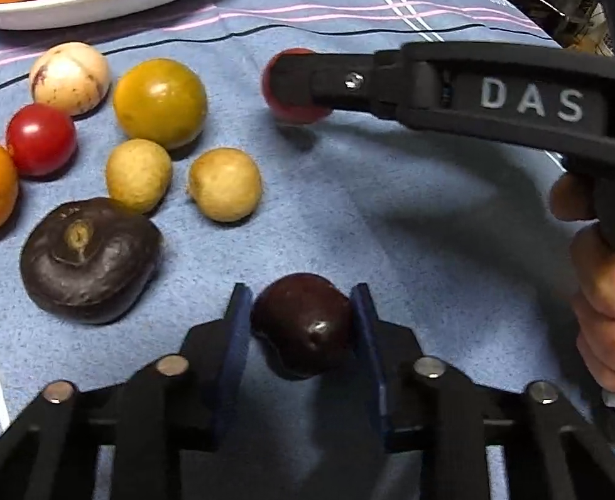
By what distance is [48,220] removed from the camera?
0.11m

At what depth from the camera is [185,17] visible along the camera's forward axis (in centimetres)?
20.1

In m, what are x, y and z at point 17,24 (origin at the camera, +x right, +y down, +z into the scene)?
(-0.167, -0.121, 0.145)

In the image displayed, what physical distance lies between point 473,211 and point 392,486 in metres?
0.13

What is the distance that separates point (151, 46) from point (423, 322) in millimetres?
197

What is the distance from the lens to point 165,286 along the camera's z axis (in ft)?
0.42

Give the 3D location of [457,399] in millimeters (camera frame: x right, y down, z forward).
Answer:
(30, 32, 71)

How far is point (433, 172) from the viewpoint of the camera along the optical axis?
0.584ft

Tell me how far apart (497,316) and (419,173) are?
0.248ft

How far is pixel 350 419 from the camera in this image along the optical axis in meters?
0.12

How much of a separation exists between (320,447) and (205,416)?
0.06 metres

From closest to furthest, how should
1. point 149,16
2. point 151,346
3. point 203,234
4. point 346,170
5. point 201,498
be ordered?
point 201,498, point 151,346, point 203,234, point 346,170, point 149,16

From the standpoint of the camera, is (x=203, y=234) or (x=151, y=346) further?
(x=203, y=234)

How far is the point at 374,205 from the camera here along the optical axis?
0.16 m

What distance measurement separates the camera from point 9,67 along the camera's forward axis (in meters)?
0.15

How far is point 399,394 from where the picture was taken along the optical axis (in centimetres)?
7.8

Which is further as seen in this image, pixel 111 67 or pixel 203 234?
pixel 111 67

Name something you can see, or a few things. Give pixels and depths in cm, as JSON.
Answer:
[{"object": "dark plum", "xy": [302, 321], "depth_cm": 11.1}]
